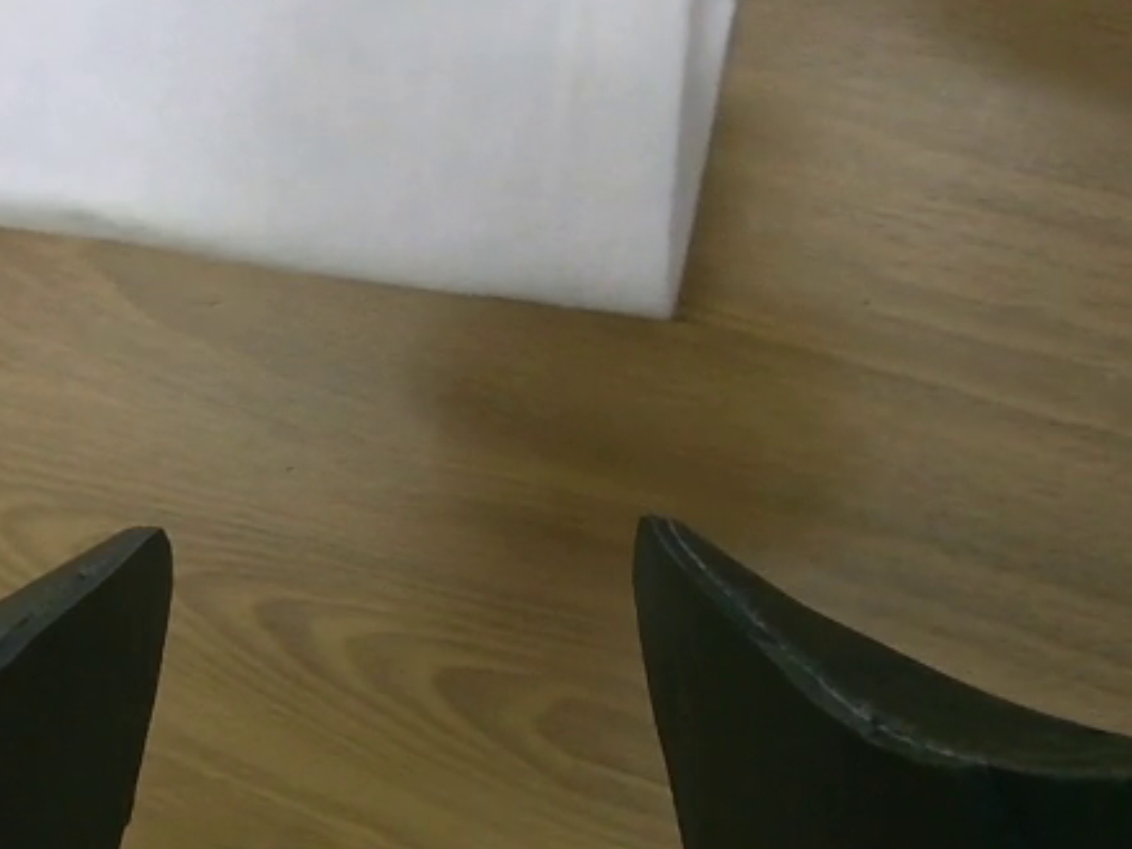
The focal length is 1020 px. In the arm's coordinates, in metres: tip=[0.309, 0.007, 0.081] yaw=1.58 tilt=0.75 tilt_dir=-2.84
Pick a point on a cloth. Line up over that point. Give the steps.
Cloth: pixel (375, 32)
Where the gripper would land: (484, 463)
Gap right in the image ≈ -0.018 m
Gap up in the image ≈ 0.081 m
Image right, in the arm's axes = (cos(yaw), sin(yaw)) = (cos(1.58), sin(1.58)) = (-0.009, 1.000)
Image up, in the arm's axes = (-sin(yaw), cos(yaw)) = (-1.000, -0.009)
Move = gap right · image right + gap up · image up = -0.018 · (-0.009, 1.000) + 0.081 · (-1.000, -0.009) = (-0.081, -0.019) m
Goal = tip + move = (0.309, 0.007) + (-0.081, -0.019) = (0.228, -0.012) m
Length of the move = √((-0.081)² + (-0.019)²) = 0.083 m
Lined up already (within 0.02 m)? 0.083 ≥ 0.02, so no
